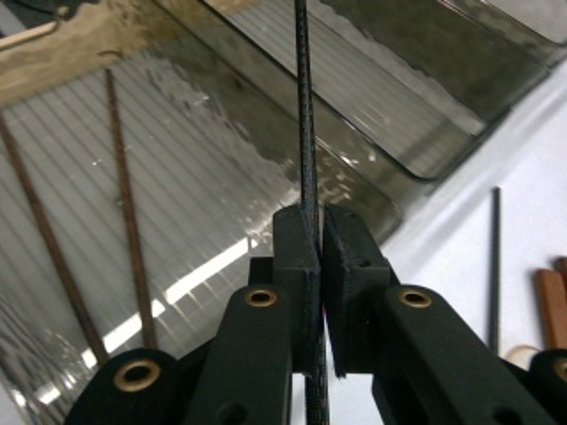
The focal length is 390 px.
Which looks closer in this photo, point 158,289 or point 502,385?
point 502,385

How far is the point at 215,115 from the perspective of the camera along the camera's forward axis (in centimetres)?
24.6

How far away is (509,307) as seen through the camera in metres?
0.24

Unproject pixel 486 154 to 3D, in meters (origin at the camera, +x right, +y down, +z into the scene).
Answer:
(0.163, -0.046, 0.309)

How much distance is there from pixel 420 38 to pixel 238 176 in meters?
0.19

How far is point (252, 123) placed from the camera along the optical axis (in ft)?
0.72

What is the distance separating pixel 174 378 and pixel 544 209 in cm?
31.8

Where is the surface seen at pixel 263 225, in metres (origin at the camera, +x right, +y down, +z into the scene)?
(-0.013, 0.008, 0.243)

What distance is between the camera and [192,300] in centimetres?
21.3

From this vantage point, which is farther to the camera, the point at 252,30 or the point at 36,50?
the point at 252,30

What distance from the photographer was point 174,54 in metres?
0.24

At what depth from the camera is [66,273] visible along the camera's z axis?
20.8 cm

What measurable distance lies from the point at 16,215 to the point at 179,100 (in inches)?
4.93

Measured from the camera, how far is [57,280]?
0.679 ft

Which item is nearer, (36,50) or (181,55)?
(181,55)

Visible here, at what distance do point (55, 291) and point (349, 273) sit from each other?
0.19 metres

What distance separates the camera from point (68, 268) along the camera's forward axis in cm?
21.0

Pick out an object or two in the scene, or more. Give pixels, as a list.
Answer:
- black chopstick (305,133)
